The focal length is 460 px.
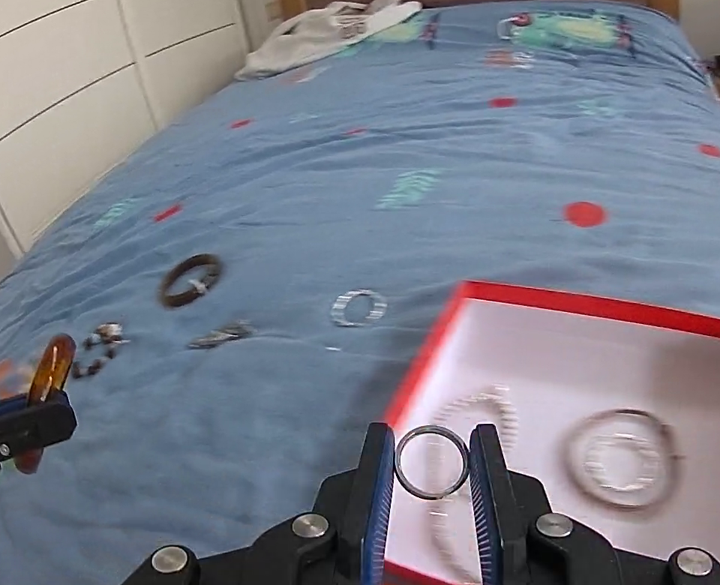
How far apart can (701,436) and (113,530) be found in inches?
15.73

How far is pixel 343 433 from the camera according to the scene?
0.937ft

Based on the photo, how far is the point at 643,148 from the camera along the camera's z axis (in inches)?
20.51

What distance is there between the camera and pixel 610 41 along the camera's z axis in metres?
0.95

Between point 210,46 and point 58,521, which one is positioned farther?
point 210,46

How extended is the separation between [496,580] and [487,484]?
0.03 m

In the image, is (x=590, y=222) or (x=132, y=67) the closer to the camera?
(x=590, y=222)

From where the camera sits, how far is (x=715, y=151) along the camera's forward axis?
1.626 ft

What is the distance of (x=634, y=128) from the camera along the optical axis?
22.63 inches

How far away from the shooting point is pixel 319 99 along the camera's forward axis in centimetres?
93.6

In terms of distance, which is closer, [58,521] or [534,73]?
[58,521]

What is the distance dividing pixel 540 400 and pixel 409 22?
1344 millimetres

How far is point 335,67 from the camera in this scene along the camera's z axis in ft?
3.86

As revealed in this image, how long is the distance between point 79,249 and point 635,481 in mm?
786

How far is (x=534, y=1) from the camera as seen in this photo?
3.771 feet

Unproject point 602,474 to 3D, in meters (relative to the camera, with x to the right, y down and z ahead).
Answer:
(0.135, 0.104, 0.221)

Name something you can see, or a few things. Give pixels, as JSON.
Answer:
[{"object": "silver ring", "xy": [430, 460]}]

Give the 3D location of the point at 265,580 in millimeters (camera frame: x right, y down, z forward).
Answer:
(-17, 46, 63)
